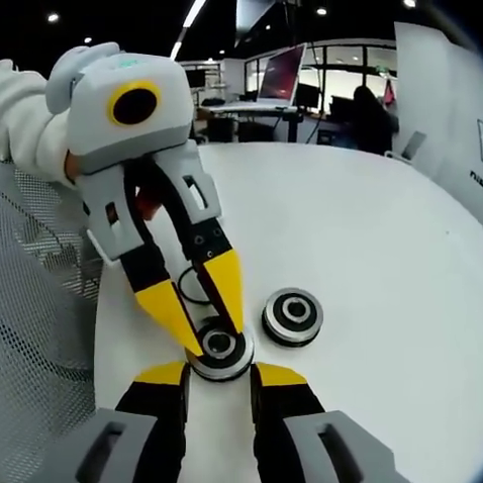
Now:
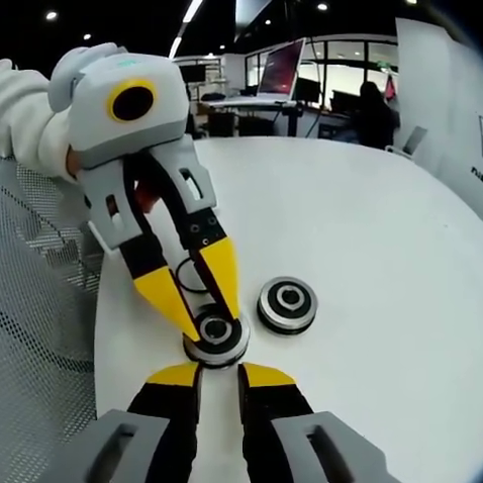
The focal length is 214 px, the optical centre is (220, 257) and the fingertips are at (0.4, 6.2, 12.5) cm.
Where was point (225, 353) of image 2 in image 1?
[229, 367]
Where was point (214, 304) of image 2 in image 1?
[217, 317]
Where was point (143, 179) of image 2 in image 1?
[145, 185]
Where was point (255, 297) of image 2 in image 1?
[260, 309]
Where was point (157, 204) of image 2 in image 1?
[158, 212]
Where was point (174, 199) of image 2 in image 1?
[176, 207]
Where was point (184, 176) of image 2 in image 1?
[187, 183]
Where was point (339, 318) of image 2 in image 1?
[343, 328]
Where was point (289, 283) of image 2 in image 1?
[295, 295]
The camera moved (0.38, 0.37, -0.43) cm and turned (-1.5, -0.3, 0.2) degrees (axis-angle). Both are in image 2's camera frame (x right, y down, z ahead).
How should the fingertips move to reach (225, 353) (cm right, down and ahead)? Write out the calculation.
Match in image 1: (229, 367)
Lens distortion: too large to triangulate
Depth ≈ 11.7 cm
Right of the camera ≈ 0.3 cm
Down from the camera ≈ 5.6 cm
Offset = (right, down, depth) − fingertips = (0.3, 5.6, 11.7) − (0.4, 6.2, 12.5) = (-0.1, -0.6, -0.8) cm
Would closing now pinch that exact spot? yes
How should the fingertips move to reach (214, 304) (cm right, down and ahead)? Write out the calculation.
Match in image 1: (217, 317)
Lens distortion: small
Without the rotation = (217, 317) rotated by (1.5, 0.3, -0.2) degrees = (218, 311)
Parallax in y = 311 − 304 = 7 px, too small to triangulate
Depth ≈ 13.9 cm
Right of the camera = (x − centre x) × depth ÷ focal length = (214 − 220) × 13.9 ÷ 214 = -0.4 cm
Down from the camera = (y − centre y) × depth ÷ focal length = (304 − 257) × 13.9 ÷ 214 = 3.1 cm
Offset = (right, down, depth) − fingertips = (-0.4, 3.1, 13.9) − (0.4, 6.2, 12.5) = (-0.8, -3.1, 1.4) cm
Would closing now pinch that exact spot? no
